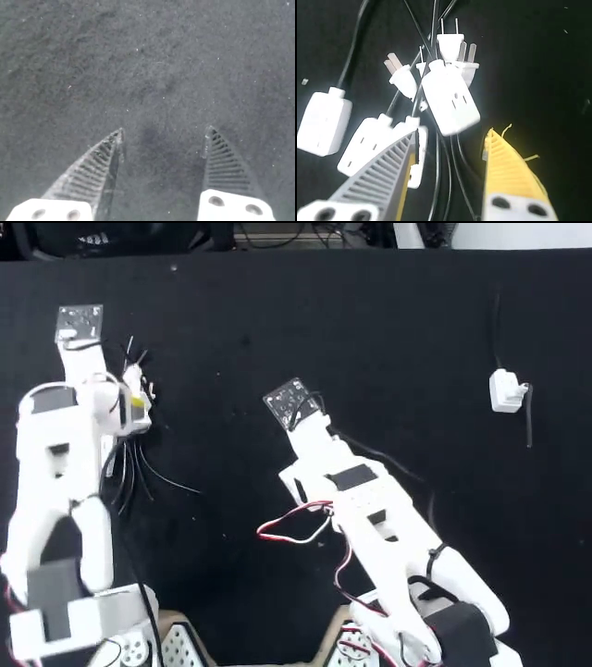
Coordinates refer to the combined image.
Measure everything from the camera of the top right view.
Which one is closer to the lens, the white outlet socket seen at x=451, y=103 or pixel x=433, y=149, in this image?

It looks like the white outlet socket seen at x=451, y=103 is nearer.

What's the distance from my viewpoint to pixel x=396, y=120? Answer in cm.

Roughly 19.1 cm.

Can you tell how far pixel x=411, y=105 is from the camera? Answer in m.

Pixel x=411, y=105 sits about 0.189 m away.

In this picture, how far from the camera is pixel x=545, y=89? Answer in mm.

I'd estimate 184 mm.

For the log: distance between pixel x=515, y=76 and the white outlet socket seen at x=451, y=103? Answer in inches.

Just about 2.8 in.

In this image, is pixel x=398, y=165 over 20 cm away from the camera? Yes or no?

No

